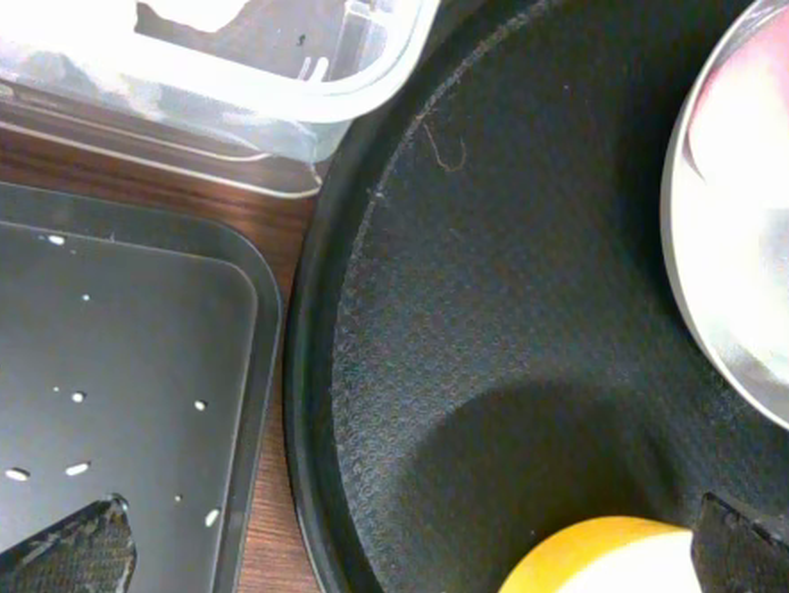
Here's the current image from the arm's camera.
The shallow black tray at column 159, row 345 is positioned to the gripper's left.
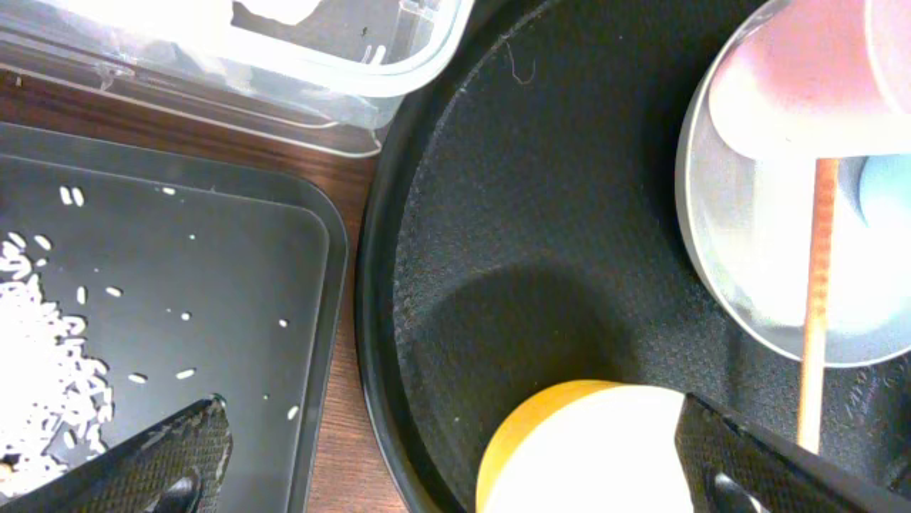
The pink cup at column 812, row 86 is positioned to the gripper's right.
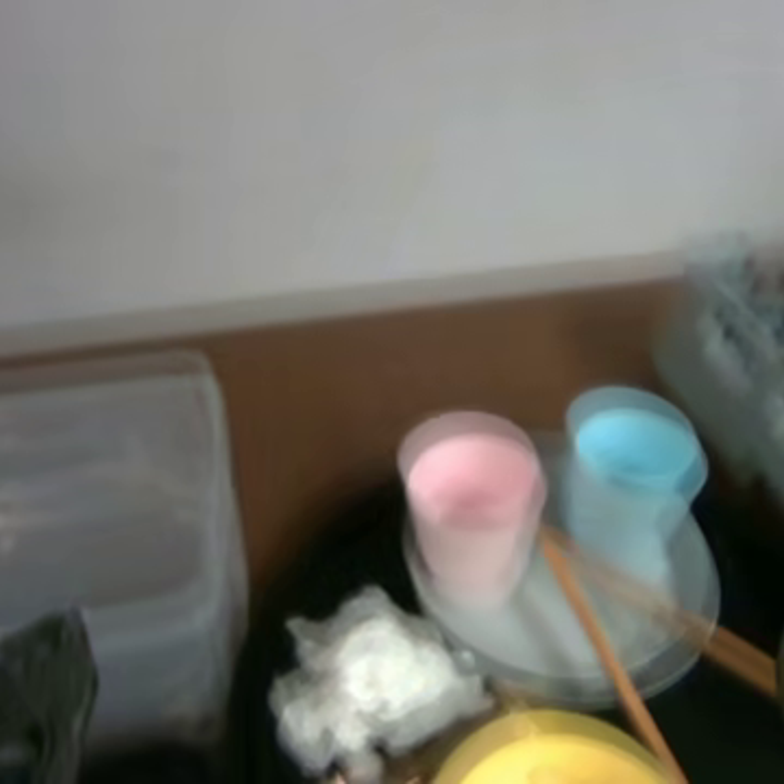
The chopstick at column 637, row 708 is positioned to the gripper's right.
